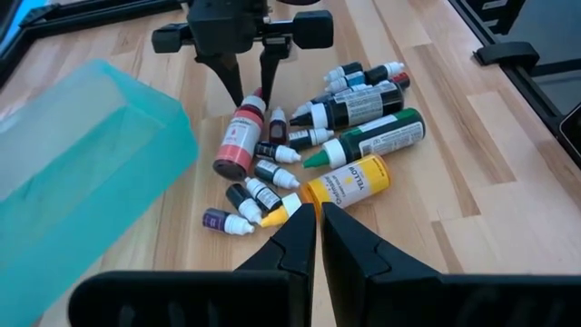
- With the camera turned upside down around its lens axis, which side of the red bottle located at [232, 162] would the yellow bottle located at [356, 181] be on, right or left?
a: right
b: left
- b
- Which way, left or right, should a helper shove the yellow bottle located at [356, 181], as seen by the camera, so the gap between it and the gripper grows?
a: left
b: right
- b
